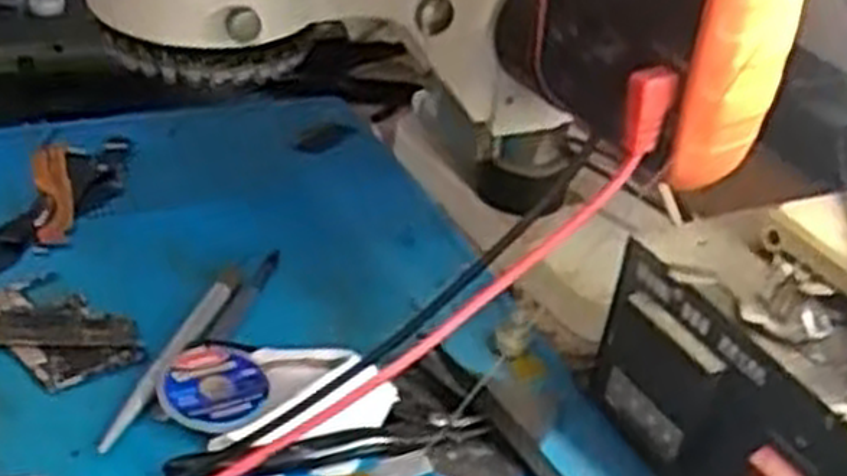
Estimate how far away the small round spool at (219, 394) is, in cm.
45.1
